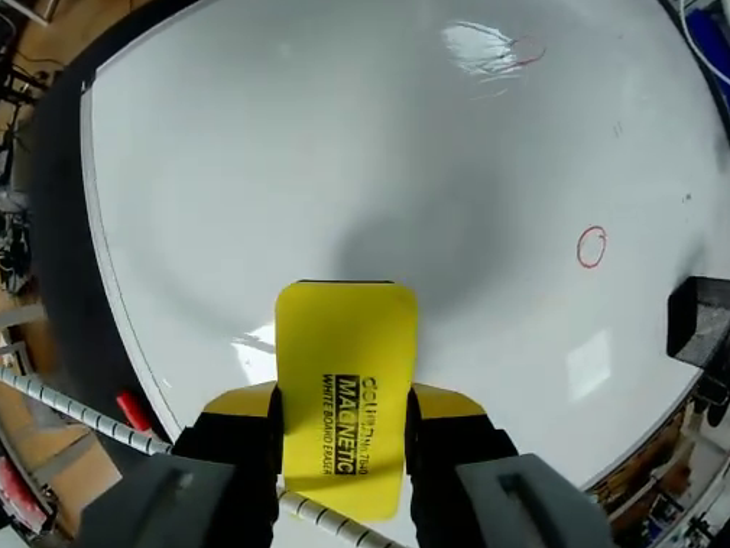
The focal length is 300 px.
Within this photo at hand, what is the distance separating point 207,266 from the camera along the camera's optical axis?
6.95 inches

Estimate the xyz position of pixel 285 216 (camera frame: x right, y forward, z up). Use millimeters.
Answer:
(-47, 175, 34)

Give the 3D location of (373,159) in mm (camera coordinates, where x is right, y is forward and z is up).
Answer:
(6, 174, 68)

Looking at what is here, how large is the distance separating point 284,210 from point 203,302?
0.08 m

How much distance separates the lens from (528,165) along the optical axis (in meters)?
0.18

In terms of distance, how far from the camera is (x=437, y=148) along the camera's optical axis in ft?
0.57

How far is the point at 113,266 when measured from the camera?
17.5cm

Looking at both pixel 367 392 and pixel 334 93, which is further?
pixel 334 93

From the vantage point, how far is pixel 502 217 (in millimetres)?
178

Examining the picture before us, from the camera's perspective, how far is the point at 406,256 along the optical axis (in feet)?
0.59

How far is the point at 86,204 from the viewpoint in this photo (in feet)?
0.56

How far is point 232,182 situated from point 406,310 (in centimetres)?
14.1

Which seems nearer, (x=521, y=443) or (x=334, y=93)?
(x=334, y=93)

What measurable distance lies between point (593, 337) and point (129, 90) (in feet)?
1.41

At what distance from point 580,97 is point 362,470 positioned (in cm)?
28.8

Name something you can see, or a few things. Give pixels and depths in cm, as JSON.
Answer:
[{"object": "yellow rectangular eraser", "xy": [344, 386], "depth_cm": 9.4}]

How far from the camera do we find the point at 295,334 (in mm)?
93
